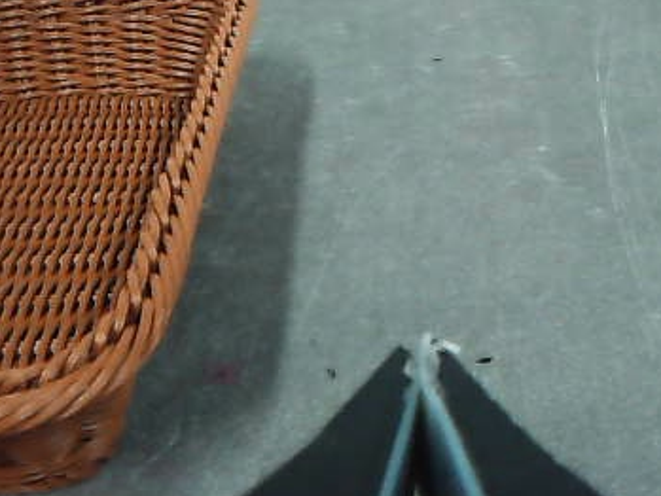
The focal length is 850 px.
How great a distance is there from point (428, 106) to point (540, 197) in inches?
3.85

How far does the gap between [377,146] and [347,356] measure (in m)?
0.141

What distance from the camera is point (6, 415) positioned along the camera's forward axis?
206 mm

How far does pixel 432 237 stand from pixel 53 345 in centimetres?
14.7

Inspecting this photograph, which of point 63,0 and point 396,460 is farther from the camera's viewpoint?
point 63,0

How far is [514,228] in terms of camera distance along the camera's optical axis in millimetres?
351

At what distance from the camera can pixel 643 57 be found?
467 millimetres

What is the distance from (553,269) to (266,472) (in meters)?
0.137

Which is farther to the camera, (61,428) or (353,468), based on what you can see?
(61,428)

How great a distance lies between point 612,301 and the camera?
0.310 m

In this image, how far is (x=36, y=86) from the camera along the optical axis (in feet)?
1.423

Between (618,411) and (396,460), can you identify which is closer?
(396,460)

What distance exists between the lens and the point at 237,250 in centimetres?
35.1

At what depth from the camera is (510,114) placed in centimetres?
42.6

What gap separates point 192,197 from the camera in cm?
27.6

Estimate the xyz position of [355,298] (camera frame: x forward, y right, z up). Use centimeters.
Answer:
(32.4, 0.9, -1.9)

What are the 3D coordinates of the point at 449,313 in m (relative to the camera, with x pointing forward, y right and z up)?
(0.313, 0.044, -0.024)

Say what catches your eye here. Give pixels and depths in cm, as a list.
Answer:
- basket [17, 205]: 36.4 cm
